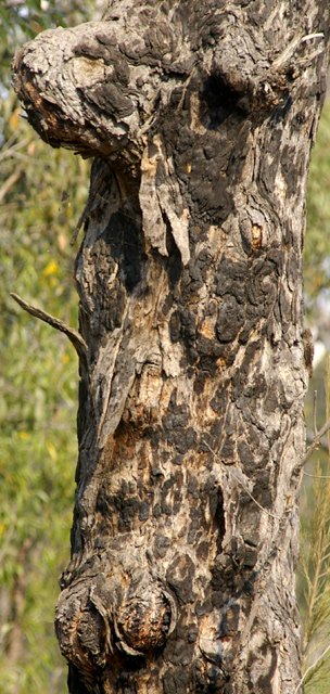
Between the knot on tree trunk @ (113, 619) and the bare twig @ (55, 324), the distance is 0.43 m.
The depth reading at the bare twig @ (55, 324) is 1.52 m.
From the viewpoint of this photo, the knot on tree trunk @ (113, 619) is 1.36 m away.
